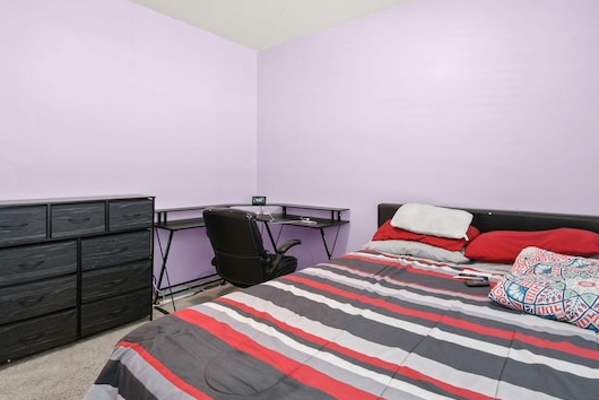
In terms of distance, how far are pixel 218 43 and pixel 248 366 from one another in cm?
367

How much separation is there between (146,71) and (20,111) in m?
1.07

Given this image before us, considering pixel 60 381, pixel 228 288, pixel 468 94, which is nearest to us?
pixel 60 381

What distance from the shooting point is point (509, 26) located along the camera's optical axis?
7.79ft

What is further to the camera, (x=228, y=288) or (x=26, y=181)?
(x=228, y=288)

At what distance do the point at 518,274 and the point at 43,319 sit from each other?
9.90ft

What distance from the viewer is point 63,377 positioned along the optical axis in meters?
2.22

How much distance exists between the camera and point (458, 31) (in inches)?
103

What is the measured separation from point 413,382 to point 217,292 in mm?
2988

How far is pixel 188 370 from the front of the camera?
1088 millimetres

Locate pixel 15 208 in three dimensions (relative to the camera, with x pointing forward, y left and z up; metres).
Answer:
(2.25, 1.85, -0.05)

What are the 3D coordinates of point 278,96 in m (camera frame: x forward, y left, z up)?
(3.98, 0.25, 1.28)

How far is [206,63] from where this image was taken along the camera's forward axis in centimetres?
369

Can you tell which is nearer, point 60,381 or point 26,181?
point 60,381

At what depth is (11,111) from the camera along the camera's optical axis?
98.8 inches

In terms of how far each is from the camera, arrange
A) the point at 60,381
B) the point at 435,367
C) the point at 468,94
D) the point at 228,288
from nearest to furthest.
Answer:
the point at 435,367, the point at 60,381, the point at 468,94, the point at 228,288

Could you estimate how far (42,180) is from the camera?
268 cm

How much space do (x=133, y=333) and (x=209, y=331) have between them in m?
0.31

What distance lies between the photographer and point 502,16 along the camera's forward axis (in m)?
2.40

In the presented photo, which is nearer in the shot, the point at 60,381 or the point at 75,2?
the point at 60,381

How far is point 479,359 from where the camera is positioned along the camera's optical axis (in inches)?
42.7

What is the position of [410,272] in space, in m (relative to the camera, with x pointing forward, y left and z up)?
(2.06, -0.72, -0.46)

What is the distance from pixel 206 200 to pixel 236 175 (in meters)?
0.51
